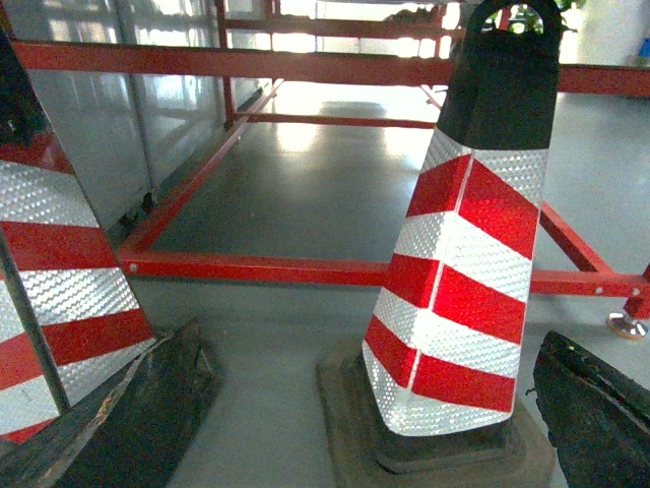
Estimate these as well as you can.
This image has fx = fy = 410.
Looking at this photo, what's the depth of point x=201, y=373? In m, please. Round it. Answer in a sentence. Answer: Judging by eye, point x=201, y=373 is 0.70 meters from the camera.
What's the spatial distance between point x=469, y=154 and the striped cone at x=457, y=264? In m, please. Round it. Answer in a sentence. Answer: The striped cone at x=457, y=264 lies at a distance from point x=469, y=154 of about 0.13 meters.
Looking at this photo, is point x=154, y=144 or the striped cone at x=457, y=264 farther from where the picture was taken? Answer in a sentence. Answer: Between point x=154, y=144 and the striped cone at x=457, y=264, the more distant from the lens is point x=154, y=144.
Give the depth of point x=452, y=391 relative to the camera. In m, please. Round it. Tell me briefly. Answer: Measured from the camera, point x=452, y=391 is 0.57 meters away.
